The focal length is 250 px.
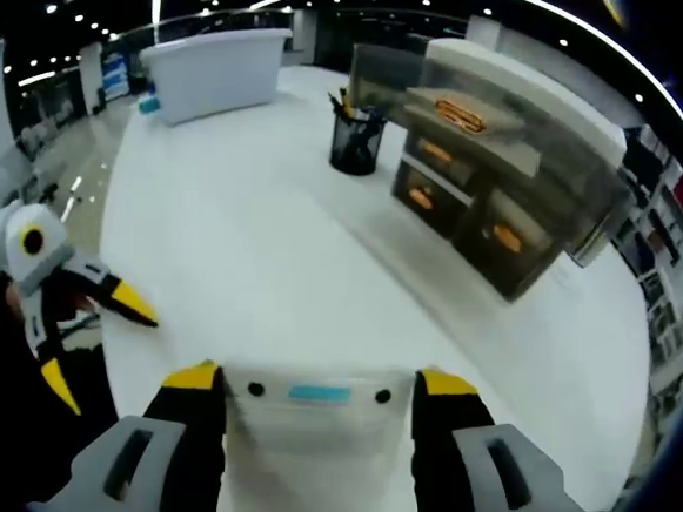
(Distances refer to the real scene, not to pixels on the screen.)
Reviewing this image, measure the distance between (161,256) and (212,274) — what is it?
0.075 metres

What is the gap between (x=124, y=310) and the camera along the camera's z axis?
0.460 feet

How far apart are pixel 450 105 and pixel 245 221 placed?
9.77 inches

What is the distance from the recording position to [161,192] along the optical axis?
0.302 m

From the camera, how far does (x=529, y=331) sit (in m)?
0.229

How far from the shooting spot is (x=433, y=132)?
148mm

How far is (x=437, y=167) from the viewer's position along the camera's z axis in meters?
0.261

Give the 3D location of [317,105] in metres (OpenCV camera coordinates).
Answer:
(-0.063, -0.450, 0.642)

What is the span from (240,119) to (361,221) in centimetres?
45.7

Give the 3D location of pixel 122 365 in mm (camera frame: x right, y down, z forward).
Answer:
(-195, 101, 143)

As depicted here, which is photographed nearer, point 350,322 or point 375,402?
point 375,402

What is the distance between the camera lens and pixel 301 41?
4.509 m

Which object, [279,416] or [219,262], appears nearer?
[279,416]

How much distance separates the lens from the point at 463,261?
0.936ft

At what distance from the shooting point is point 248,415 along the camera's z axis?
9.6 cm

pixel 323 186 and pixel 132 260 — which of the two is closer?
pixel 132 260

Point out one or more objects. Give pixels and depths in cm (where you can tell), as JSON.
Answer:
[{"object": "black mesh pen cup", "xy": [359, 142]}, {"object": "large white bin", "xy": [209, 68], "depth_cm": 42.5}, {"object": "desk", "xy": [248, 258], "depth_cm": 24.6}]

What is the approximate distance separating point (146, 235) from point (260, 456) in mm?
284
